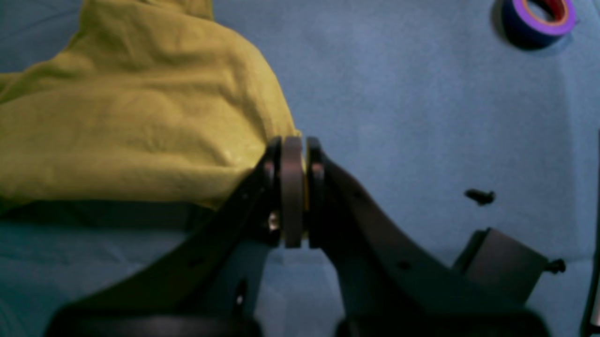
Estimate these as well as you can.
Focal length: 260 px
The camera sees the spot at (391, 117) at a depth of 8 inches.
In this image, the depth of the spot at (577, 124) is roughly 7 inches.
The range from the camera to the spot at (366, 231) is 3 inches.
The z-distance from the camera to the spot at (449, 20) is 8 inches.
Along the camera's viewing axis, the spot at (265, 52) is 8 inches out.
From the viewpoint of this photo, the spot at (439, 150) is 7 inches away.
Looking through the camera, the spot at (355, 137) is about 8 inches away.
